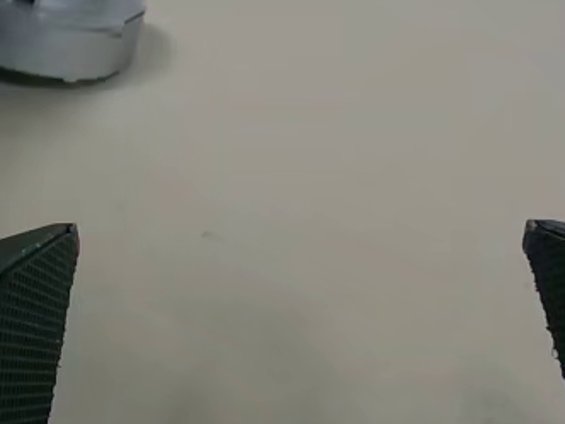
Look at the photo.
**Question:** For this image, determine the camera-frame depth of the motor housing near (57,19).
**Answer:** roughly 26.3 centimeters

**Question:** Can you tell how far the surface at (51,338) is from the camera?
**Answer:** roughly 9.1 centimeters

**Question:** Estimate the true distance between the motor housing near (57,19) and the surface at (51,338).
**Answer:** roughly 20.6 centimeters

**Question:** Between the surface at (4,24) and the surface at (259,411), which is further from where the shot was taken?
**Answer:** the surface at (4,24)

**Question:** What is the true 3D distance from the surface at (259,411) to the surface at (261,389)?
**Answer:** roughly 0.7 centimeters

